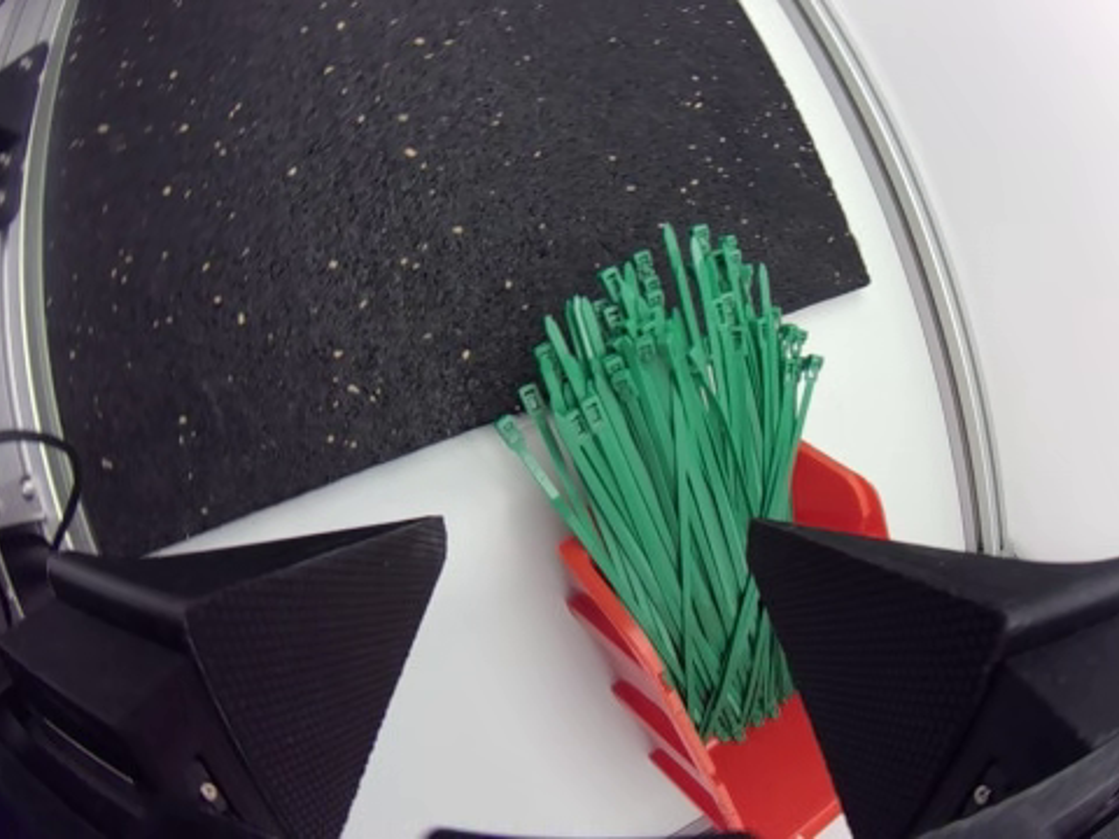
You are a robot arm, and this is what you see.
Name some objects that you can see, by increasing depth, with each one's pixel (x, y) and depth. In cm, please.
- green cable tie: [551, 371], 21.5 cm
- green cable tie: [637, 357], 21.6 cm
- green cable tie: [583, 322], 21.8 cm
- green cable tie: [630, 476], 23.1 cm
- green cable tie: [644, 443], 23.4 cm
- green cable tie: [688, 464], 24.3 cm
- black speckled rubber mat: [294, 245], 24.9 cm
- green cable tie: [651, 600], 26.0 cm
- green cable tie: [744, 618], 28.6 cm
- green cable tie: [756, 693], 30.9 cm

